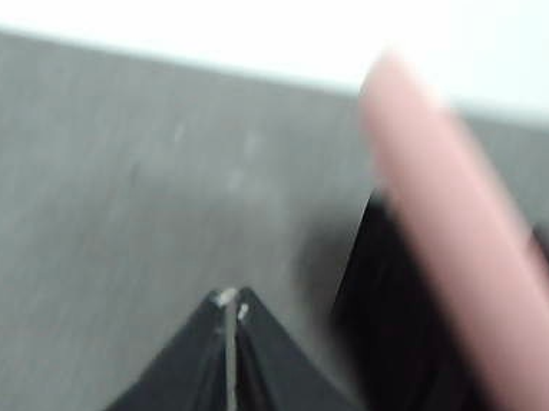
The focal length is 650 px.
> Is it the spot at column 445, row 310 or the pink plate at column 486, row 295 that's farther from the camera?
The spot at column 445, row 310
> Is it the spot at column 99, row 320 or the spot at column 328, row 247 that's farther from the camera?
The spot at column 328, row 247
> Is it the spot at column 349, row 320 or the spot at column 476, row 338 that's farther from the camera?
The spot at column 349, row 320
